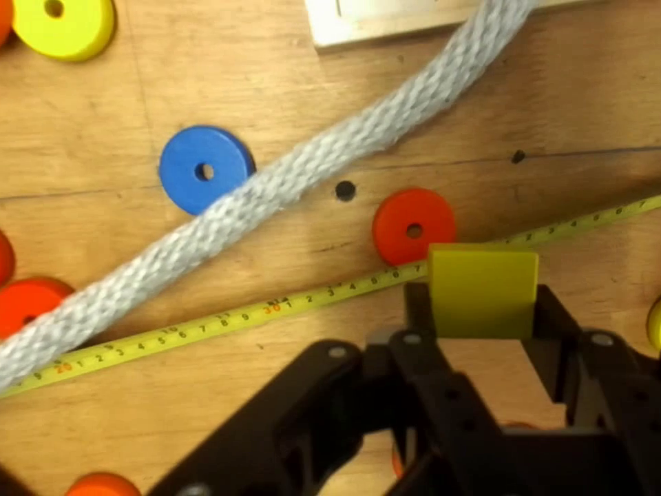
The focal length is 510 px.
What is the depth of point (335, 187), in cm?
22.3
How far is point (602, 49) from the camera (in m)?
0.21
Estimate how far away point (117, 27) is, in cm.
20.3
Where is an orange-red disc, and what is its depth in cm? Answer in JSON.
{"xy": [414, 221], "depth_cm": 21.7}
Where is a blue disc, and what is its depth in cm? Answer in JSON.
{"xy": [202, 152], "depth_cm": 20.7}
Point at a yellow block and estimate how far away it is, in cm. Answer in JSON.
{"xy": [481, 274], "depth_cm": 15.1}
